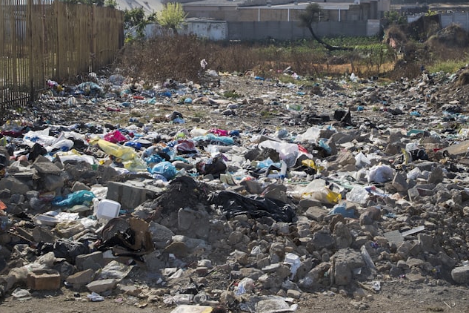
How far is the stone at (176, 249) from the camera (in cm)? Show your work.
Edge pixels: (164, 250), (188, 250)
Physical size ~ 17.3 cm
Size in pixels = 188 - 164 = 24 px
Focal length ~ 620 px
Depth = focal length * physical size / size in pixels = 620 * 17.3 / 24 = 446.9 cm
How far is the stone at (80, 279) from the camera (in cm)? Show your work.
Edge pixels: (65, 285), (95, 272)
Physical size ~ 21.5 cm
Size in pixels = sqrt((95 - 65)**2 + (285 - 272)**2) = 33 px
Depth = focal length * physical size / size in pixels = 620 * 21.5 / 33 = 403.9 cm
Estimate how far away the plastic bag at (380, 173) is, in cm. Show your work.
Edge pixels: (366, 175), (394, 175)
Physical size ~ 27.8 cm
Size in pixels = 394 - 366 = 28 px
Depth = focal length * physical size / size in pixels = 620 * 27.8 / 28 = 615.6 cm
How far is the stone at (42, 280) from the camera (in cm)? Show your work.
Edge pixels: (26, 281), (61, 281)
Physical size ~ 22.3 cm
Size in pixels = 61 - 26 = 35 px
Depth = focal length * physical size / size in pixels = 620 * 22.3 / 35 = 395.0 cm
